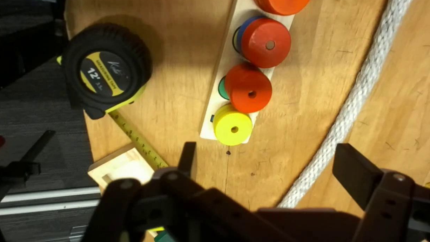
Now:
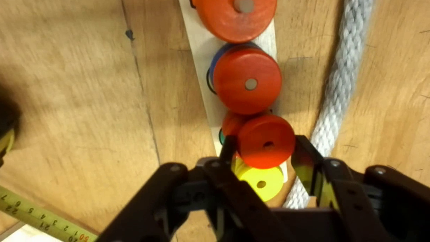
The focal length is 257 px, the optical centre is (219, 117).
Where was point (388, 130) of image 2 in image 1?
[390, 115]
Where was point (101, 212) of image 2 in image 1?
[179, 150]
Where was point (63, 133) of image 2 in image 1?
[174, 83]
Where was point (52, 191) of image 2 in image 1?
[150, 127]
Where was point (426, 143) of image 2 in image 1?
[414, 129]
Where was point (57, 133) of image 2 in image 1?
[170, 82]
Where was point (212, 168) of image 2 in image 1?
on the gripper
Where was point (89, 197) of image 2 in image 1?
[174, 137]
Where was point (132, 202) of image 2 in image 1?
on the gripper
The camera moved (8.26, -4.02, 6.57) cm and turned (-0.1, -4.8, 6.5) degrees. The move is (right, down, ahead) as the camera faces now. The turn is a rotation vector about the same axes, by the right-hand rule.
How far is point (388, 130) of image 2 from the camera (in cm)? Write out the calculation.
Same point in image 1: (390, 115)
Lens distortion: small
Corrected for the turn = (390, 115) rotated by (0.1, 4.8, -6.5) degrees = (421, 93)
Shift in y = 93 - 130 = -37 px
Pixels from centre = 93 - 117 = -24 px
Depth = (focal length * move down - pixels from centre * move ahead) / shift = (257 * (-4.02) - (-24) * 6.57) / (-37) = (-1033.14 - (-157.68)) / (-37) = -875.46 / (-37) = 23.7 cm
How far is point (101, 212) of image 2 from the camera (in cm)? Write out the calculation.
Same point in image 1: (179, 150)
Lens distortion: small
Corrected for the turn = (179, 150) rotated by (0.1, 4.8, -6.5) degrees = (205, 152)
Shift in x = 205 - 101 = 104 px
Pixels from centre = 205 - 219 = -14 px
Depth = (focal length * move right - pixels from centre * move ahead) / shift = (257 * 8.26 - (-14) * 6.57) / 104 = (2122.82 - (-91.98)) / 104 = 2214.8 / 104 = 21.3 cm
